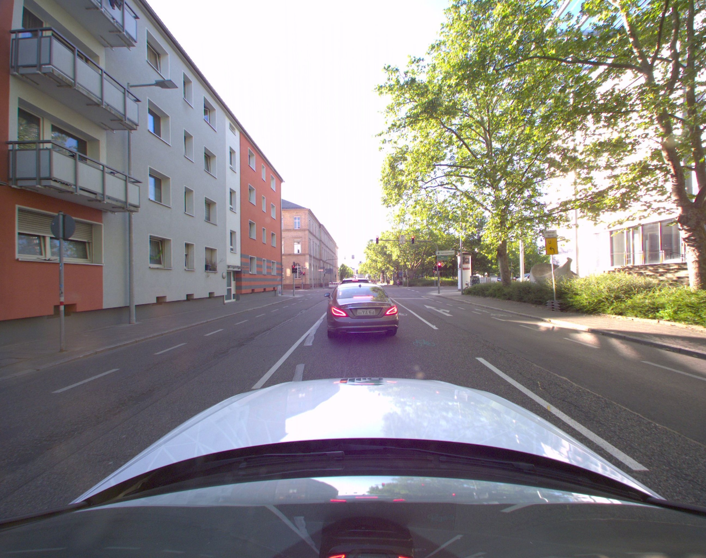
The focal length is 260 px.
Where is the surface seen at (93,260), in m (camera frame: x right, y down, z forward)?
(-8.73, -0.54, 8.71)

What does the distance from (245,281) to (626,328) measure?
1984 cm

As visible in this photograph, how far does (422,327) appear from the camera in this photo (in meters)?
8.29

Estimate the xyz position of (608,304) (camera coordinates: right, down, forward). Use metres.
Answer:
(8.93, 0.94, 9.43)

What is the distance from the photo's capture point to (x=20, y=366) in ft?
17.1

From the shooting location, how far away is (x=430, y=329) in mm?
7933

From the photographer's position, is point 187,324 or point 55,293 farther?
point 187,324

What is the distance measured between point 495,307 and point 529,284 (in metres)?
2.60

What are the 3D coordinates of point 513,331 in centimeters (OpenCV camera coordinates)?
(448, 155, 763)

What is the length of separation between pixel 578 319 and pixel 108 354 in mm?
13683

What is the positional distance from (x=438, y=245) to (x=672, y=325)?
40.3 metres

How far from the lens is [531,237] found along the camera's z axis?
21.9 m

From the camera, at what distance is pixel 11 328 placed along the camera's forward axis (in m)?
6.58

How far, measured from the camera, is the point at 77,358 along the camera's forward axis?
19.0 feet

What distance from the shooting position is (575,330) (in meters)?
7.80

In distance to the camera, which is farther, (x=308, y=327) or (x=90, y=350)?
(x=308, y=327)

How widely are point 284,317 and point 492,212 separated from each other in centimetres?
1371

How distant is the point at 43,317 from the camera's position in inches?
284

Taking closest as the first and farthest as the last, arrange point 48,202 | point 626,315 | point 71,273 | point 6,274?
point 6,274
point 48,202
point 71,273
point 626,315

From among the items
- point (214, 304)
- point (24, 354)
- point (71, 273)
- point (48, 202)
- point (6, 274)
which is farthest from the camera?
point (214, 304)

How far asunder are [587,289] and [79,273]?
17.6 metres

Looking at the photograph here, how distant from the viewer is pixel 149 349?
646 cm

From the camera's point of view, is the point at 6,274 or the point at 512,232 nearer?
the point at 6,274
